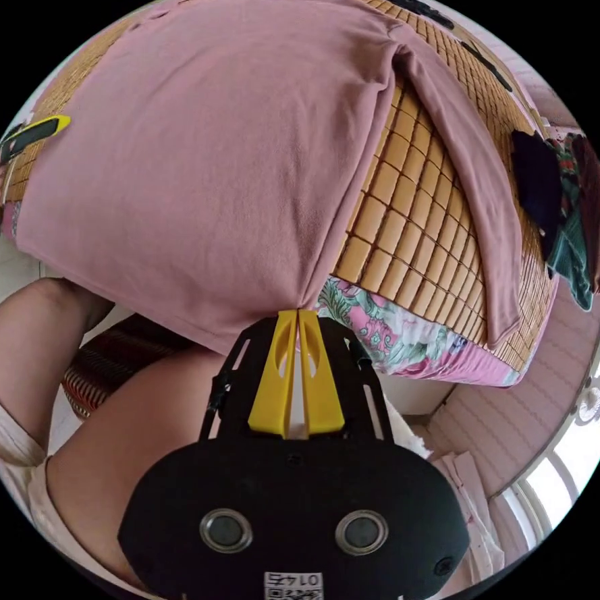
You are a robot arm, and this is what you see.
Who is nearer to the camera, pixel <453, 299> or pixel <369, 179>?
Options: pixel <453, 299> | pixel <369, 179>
pixel <369, 179>
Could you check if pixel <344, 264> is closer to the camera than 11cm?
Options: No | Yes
No
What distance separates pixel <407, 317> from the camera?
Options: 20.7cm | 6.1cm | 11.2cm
20.7cm
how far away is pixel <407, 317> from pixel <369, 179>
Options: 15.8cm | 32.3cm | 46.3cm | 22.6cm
15.8cm
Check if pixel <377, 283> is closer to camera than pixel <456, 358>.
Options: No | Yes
Yes
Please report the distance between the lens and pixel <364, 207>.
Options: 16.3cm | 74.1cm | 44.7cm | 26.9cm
16.3cm
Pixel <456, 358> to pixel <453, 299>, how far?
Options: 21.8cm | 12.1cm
12.1cm
